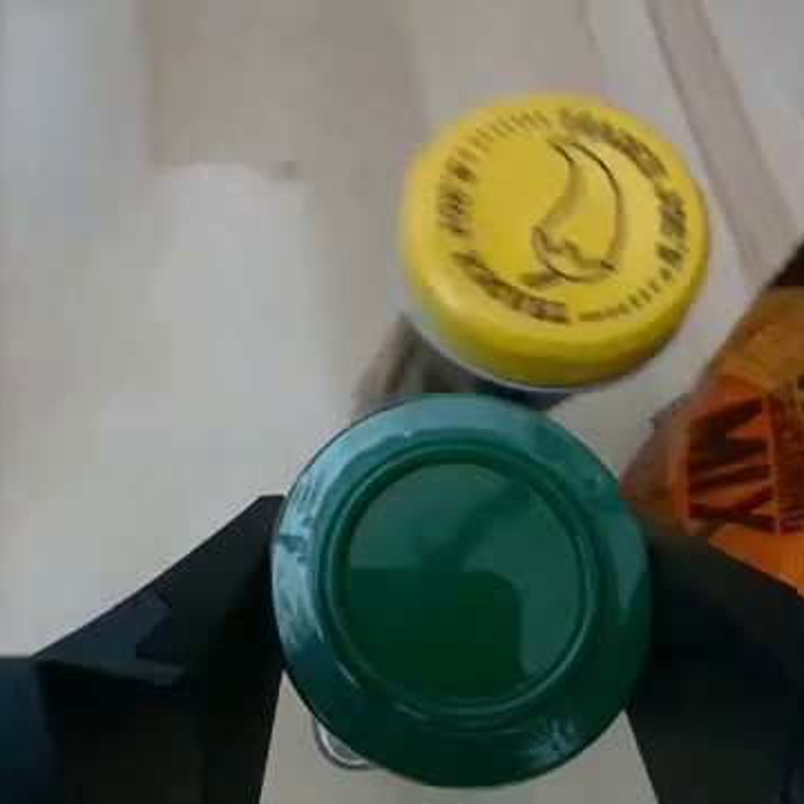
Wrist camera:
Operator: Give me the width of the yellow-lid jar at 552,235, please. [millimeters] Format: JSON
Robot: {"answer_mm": 47}
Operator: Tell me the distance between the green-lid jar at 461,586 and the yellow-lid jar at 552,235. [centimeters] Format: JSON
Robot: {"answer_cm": 5.8}
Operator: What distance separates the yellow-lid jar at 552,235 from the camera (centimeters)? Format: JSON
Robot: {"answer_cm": 11.0}
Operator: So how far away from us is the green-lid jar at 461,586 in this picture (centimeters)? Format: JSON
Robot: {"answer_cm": 8.0}
